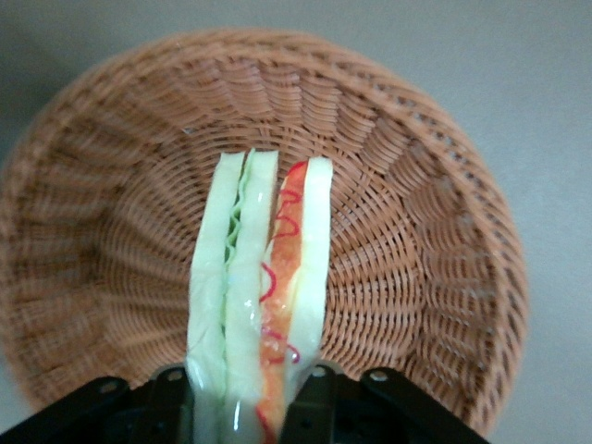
straight-line distance point (389, 192) to the sandwich at (264, 296): 11.6 cm
farther from lens, the sandwich at (264, 296) or the basket at (435, 260): The basket
the basket at (435, 260) → point (413, 379) length: 7.9 cm
distance camera to point (546, 35): 19.9 cm
point (187, 144) distance from point (33, 245): 10.5 cm
depth at point (194, 130): 21.2 cm
point-to-point distance point (194, 130)–point (117, 28): 8.1 cm
